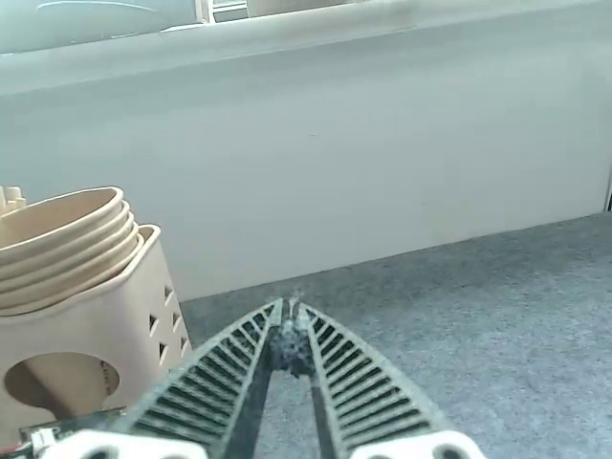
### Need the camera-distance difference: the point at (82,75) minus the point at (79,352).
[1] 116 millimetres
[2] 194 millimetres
[2]

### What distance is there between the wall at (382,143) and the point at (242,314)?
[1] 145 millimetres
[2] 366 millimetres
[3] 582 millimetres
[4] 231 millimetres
[4]

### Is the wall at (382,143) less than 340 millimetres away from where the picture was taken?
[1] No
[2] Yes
[1]

